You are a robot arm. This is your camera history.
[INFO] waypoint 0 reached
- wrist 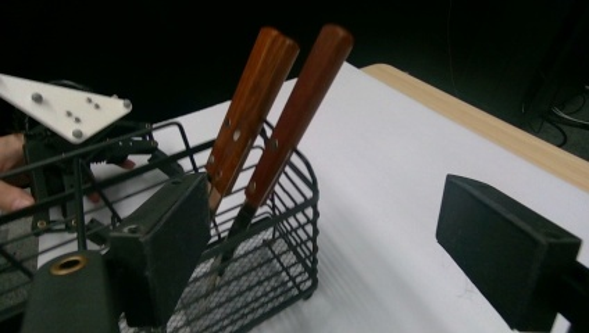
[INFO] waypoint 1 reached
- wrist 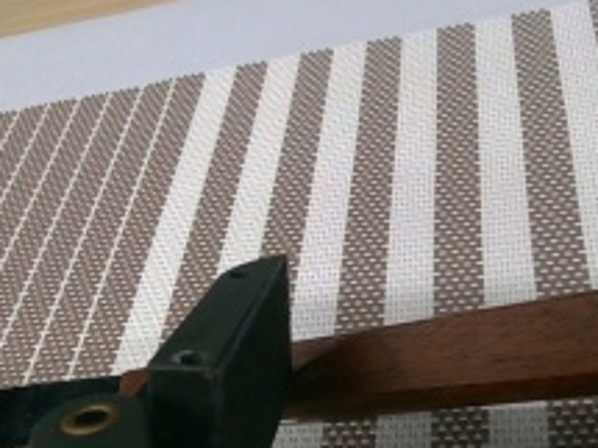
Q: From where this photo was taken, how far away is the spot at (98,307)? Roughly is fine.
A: 17 cm
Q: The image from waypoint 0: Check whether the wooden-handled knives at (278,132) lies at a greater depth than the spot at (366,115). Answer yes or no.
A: no
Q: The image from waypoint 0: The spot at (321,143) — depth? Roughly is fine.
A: 39 cm
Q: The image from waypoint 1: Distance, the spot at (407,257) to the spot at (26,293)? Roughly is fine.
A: 11 cm
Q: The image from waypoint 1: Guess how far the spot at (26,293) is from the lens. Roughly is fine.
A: 18 cm
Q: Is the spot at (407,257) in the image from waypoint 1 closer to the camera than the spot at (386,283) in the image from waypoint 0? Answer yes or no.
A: yes
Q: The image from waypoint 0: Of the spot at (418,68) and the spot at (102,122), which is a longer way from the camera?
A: the spot at (418,68)
